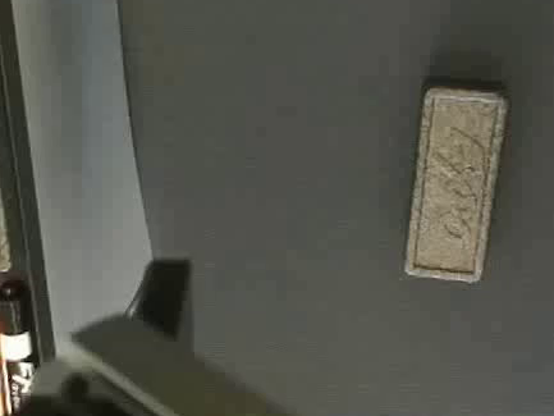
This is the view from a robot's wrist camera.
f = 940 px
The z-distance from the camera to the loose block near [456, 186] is 59 centimeters.
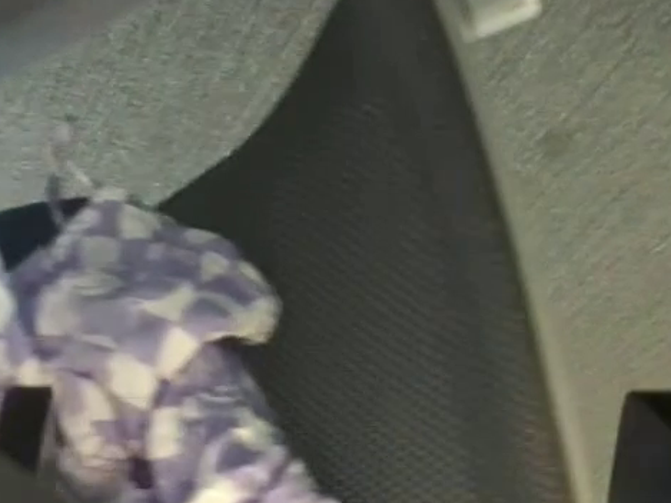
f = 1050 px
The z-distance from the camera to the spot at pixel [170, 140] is 144 centimeters.
